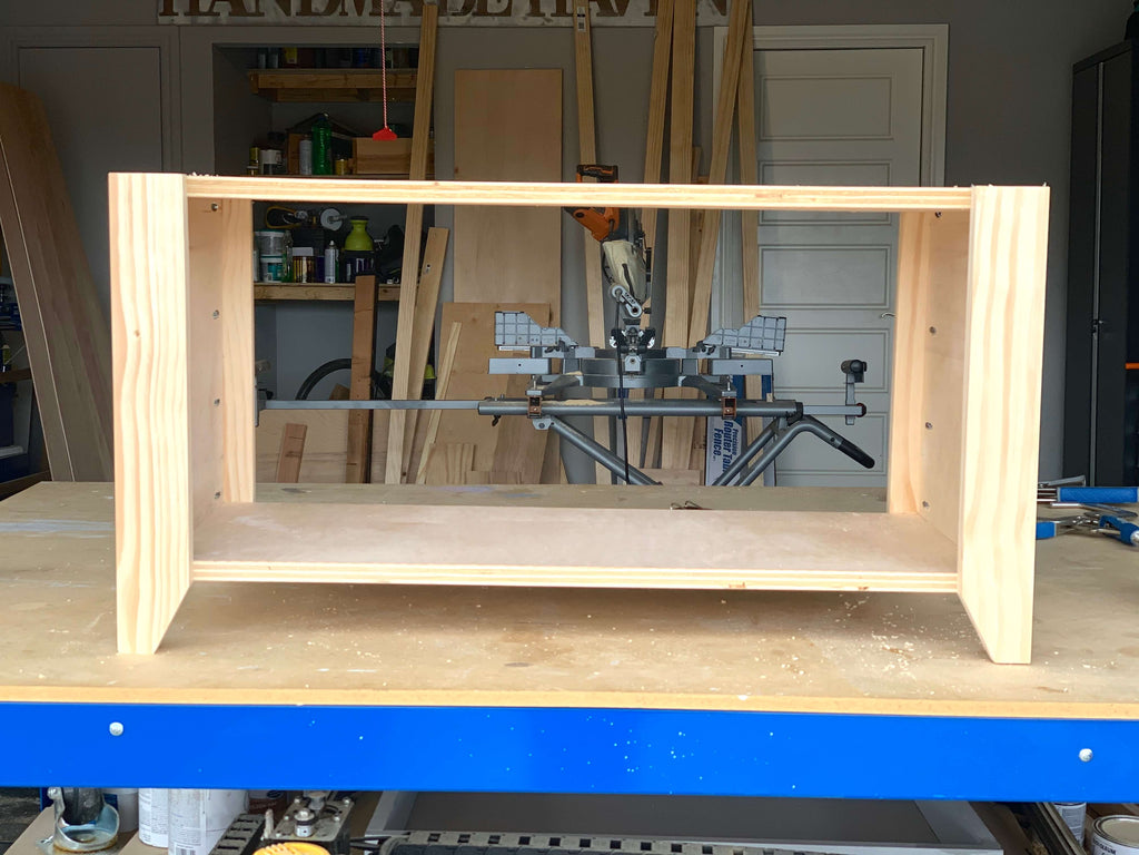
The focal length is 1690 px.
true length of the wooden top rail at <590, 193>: 0.69 m
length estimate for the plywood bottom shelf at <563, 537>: 0.72 m
